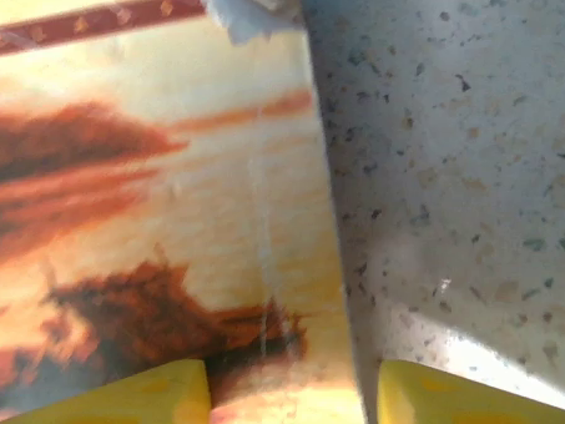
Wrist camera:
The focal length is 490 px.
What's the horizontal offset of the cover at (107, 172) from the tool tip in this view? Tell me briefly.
From here, 31 mm left.

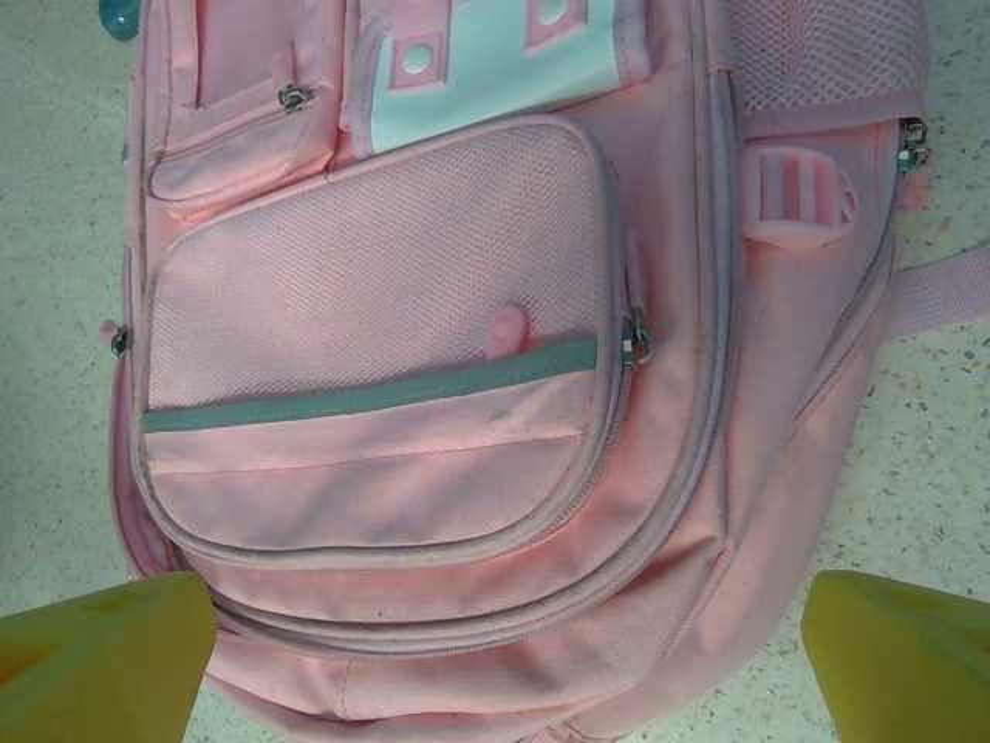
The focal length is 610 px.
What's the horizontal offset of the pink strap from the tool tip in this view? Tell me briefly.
From here, 170 mm right.

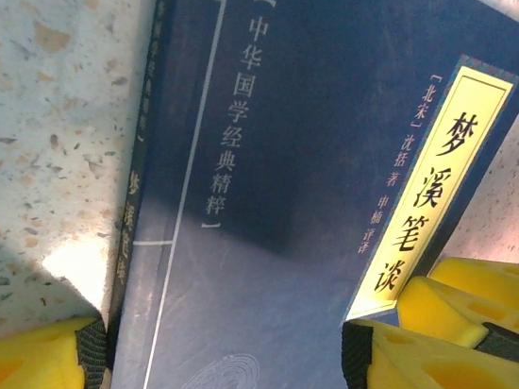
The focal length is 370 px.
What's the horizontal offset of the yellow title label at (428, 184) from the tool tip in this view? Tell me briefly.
From here, 69 mm right.

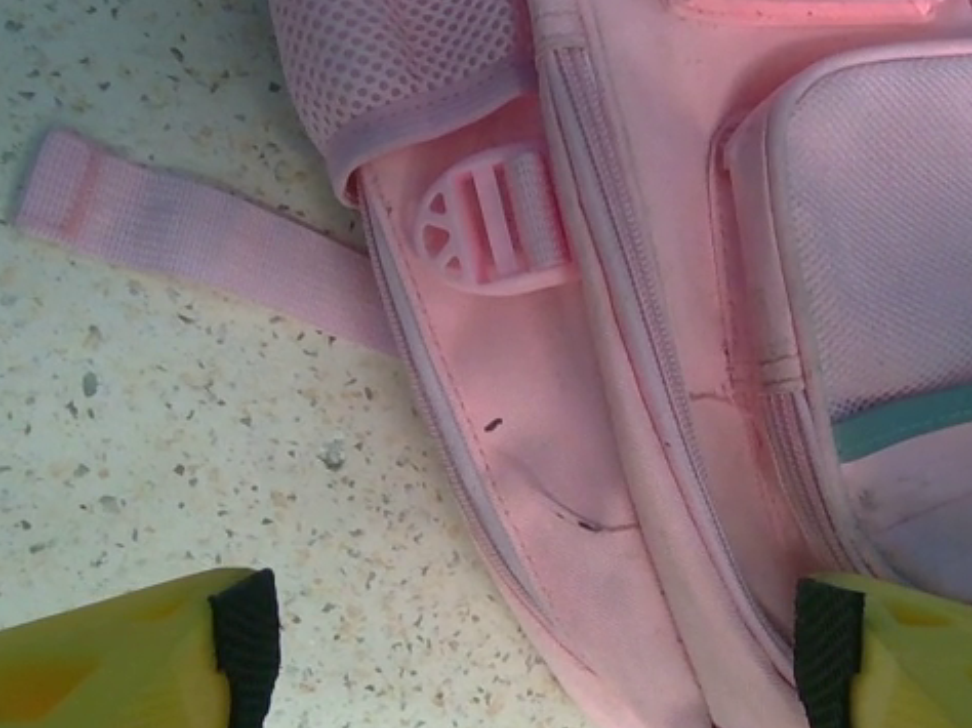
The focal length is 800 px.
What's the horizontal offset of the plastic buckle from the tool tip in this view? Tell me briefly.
From here, 10 mm left.

